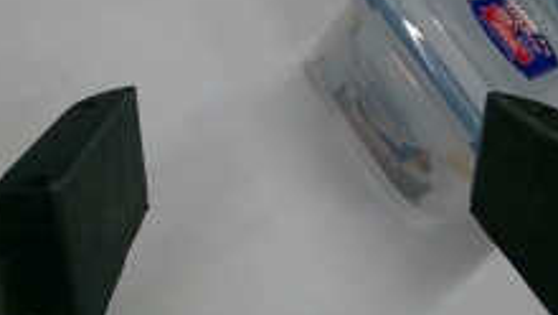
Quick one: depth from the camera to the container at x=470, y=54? 18.2 cm
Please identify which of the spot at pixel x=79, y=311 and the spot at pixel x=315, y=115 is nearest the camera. the spot at pixel x=79, y=311
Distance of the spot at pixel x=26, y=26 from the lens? 16.4 cm
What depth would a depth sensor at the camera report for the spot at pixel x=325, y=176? 19.3 cm
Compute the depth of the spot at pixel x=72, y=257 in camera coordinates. 7.5 cm
